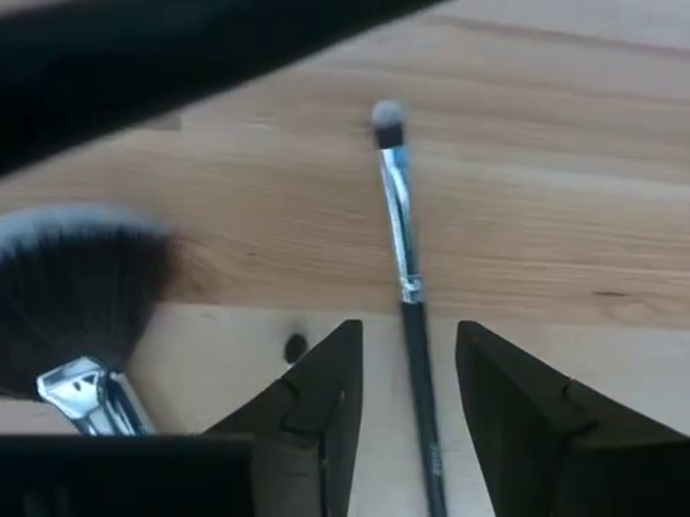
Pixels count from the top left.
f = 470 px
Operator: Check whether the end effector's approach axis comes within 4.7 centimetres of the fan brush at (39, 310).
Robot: No.
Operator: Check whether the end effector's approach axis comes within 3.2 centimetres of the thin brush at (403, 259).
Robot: Yes.
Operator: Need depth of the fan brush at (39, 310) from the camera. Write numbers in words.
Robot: Twelve centimetres.
